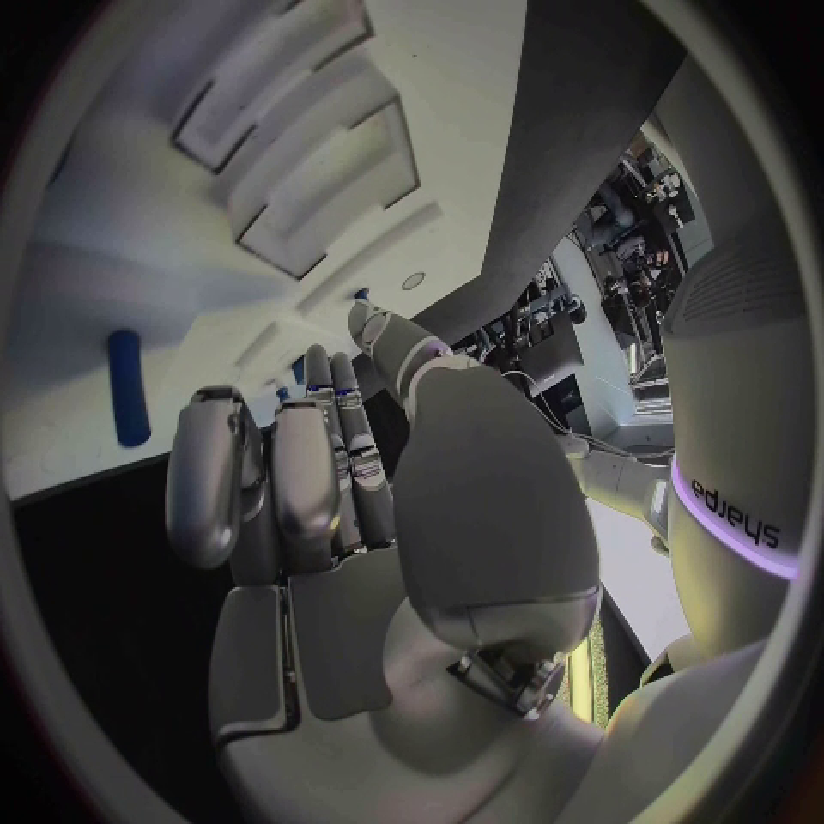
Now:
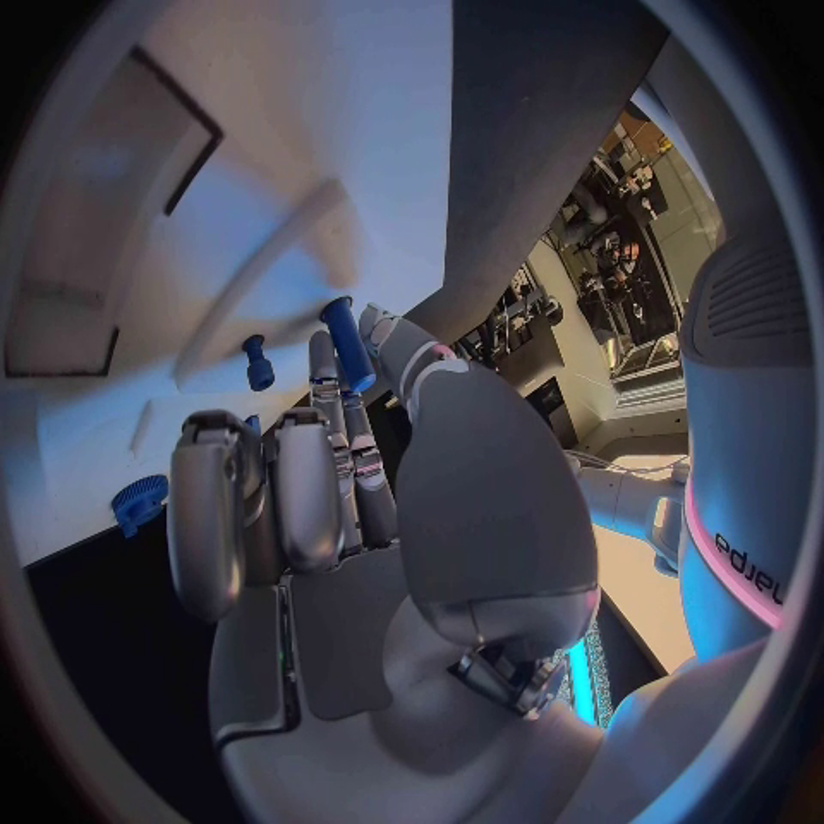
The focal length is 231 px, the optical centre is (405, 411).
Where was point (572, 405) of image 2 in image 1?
[590, 407]
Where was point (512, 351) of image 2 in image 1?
[533, 344]
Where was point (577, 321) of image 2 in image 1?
[600, 323]
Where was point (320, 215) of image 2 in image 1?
[426, 218]
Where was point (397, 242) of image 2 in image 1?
[459, 239]
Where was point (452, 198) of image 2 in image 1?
[496, 212]
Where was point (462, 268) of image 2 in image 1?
[496, 261]
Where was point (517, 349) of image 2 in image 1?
[538, 343]
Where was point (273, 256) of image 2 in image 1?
[396, 237]
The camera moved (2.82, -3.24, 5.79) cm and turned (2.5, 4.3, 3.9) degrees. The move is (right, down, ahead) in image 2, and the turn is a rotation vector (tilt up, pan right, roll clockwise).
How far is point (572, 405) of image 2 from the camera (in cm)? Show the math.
In image 1: (590, 407)
Lens distortion: too large to triangulate
Depth by eye ≈ 266.1 cm
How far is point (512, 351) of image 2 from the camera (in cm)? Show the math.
In image 1: (533, 344)
Lens distortion: too large to triangulate
Depth by eye ≈ 145.8 cm
